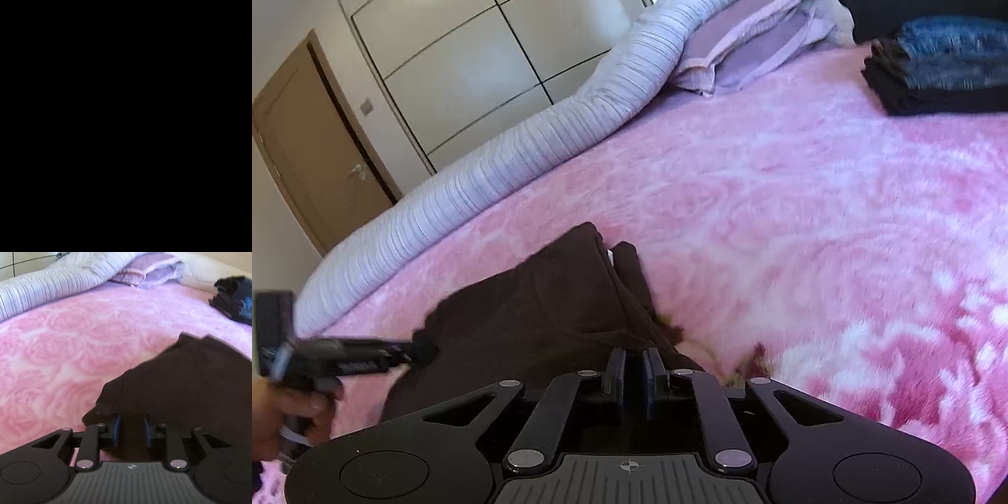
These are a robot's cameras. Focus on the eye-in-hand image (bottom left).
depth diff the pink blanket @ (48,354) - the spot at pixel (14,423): 4.1 inches.
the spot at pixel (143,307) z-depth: 18.2 inches.
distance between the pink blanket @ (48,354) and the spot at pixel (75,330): 3.8 inches.
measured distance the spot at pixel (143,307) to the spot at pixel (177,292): 12.5 inches.
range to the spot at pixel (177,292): 25.5 inches.
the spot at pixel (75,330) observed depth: 13.2 inches.
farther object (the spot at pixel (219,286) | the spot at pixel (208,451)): The spot at pixel (219,286).
